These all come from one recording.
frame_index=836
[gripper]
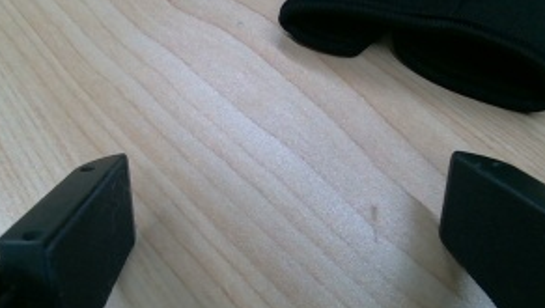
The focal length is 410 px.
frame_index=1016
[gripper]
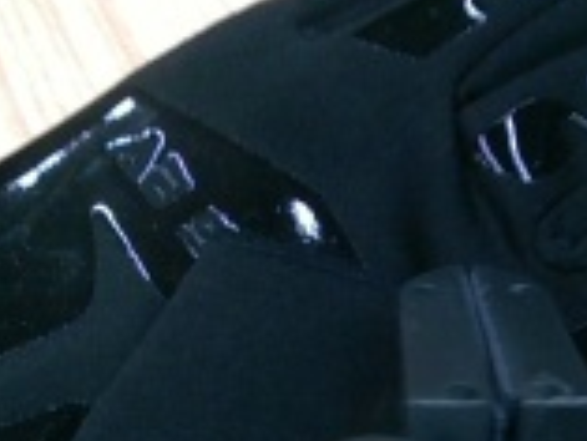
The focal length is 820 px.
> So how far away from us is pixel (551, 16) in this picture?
4.6 inches
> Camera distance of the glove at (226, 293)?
3.7 inches
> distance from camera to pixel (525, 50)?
4.6 inches
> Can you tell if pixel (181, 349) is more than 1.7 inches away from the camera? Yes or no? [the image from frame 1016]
yes
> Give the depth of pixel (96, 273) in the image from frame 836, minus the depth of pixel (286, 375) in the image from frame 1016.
-0.8 inches
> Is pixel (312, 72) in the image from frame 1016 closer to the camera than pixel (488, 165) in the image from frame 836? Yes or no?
no
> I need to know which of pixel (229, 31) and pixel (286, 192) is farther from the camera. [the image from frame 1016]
pixel (229, 31)
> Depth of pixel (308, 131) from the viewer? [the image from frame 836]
4.7 inches
